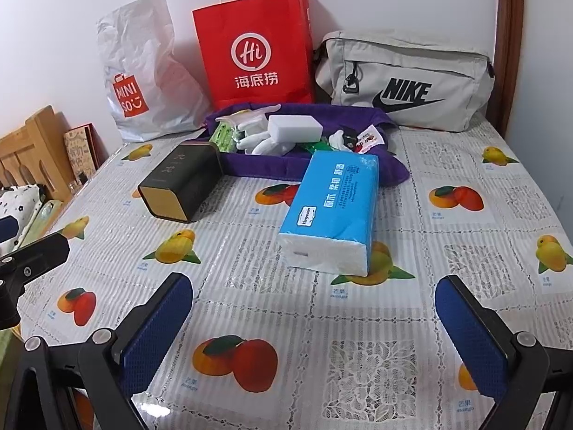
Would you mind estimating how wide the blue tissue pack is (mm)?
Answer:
87
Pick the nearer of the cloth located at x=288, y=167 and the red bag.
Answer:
cloth
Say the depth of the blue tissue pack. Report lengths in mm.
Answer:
277
